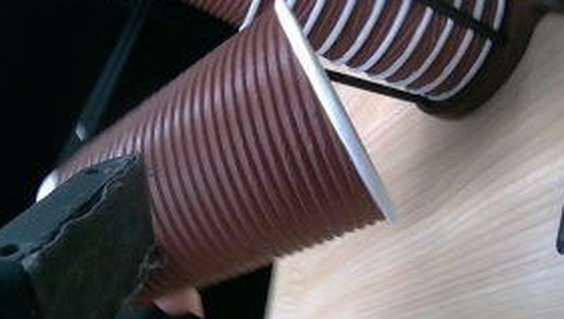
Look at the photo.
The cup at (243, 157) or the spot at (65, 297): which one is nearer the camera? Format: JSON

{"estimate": "spot at (65, 297)"}

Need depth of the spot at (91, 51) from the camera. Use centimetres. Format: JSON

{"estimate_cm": 136.5}

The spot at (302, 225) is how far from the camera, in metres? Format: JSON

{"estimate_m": 0.137}

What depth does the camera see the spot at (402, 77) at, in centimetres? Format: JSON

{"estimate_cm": 25.3}

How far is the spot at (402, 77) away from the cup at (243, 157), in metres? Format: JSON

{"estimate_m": 0.156}

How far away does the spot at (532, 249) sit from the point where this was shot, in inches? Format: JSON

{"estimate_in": 7.4}

